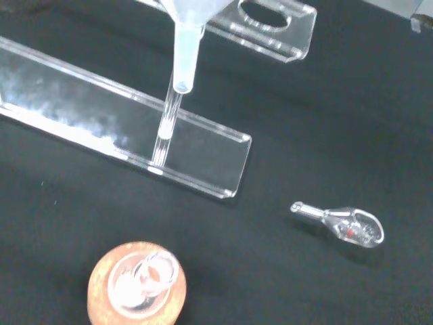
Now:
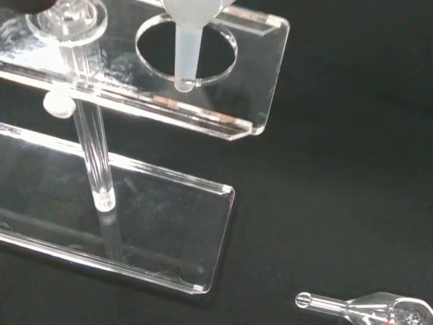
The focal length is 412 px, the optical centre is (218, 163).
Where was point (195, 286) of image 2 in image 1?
[225, 192]
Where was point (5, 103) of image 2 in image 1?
[88, 62]
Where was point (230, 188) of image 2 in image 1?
[248, 137]
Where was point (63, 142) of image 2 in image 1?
[131, 93]
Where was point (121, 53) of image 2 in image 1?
[230, 11]
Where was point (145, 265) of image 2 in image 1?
[191, 175]
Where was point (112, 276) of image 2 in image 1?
[168, 180]
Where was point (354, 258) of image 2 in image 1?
[330, 191]
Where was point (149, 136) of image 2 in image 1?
[191, 98]
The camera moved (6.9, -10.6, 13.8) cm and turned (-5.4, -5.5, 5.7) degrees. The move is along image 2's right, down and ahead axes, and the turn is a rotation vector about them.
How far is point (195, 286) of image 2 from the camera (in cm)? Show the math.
Match in image 1: (225, 192)
Lens distortion: small
Without the rotation = (225, 192) rotated by (5.4, 5.5, -5.7) degrees = (266, 150)
Disparity in y = 150 − 286 = -136 px
Pixels from centre = 150 − 163 = -13 px
Depth = (focal length × move down − pixels from centre × move ahead) / disparity = (412 × (-10.6) − (-13) × 13.8) / (-136) = (-4367.2 − (-179.4)) / (-136) = -4187.8 / (-136) = 30.8 cm
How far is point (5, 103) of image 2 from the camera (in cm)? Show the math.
Match in image 1: (88, 62)
Lens distortion: small
Without the rotation = (88, 62) rotated by (5.4, 5.5, -5.7) degrees = (116, 35)
Disparity in x = 116 − 5 = 111 px
Pixels from centre = 116 − 218 = -102 px
Depth = (focal length × move right − pixels from centre × move ahead) / disparity = (412 × 6.9 − (-102) × 13.8) / 111 = (2842.8 − (-1407.6)) / 111 = 4250.4 / 111 = 38.3 cm
